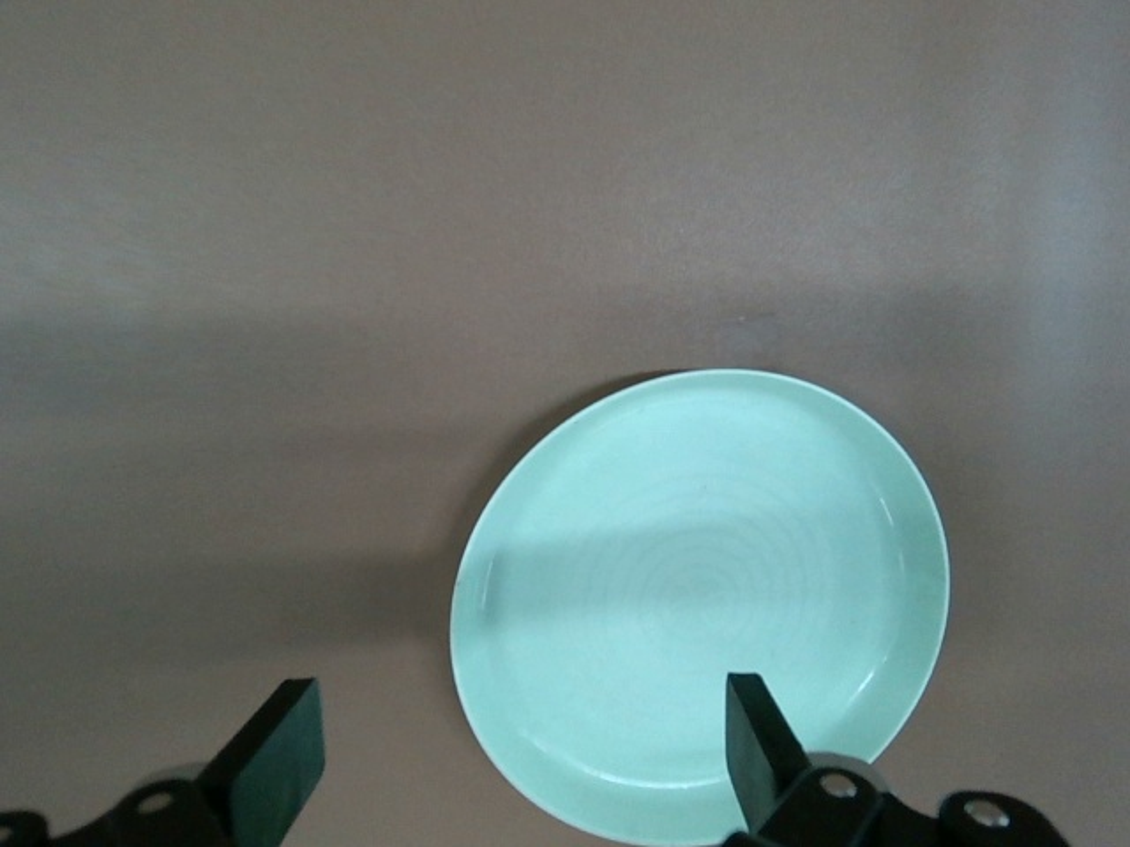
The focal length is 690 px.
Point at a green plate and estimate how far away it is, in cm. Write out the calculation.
Position in the image: (701, 593)
Edge pixels: (468, 718), (924, 483)
Apparent size = √((924 − 468)² + (718 − 483)²) = 513 px
Physical size ≈ 18.6 cm
Depth = focal length × physical size / apparent size = 690 × 18.6 / 513 = 25.0 cm
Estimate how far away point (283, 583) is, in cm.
24.2
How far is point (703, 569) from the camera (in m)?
0.258
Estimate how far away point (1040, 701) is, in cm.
29.0
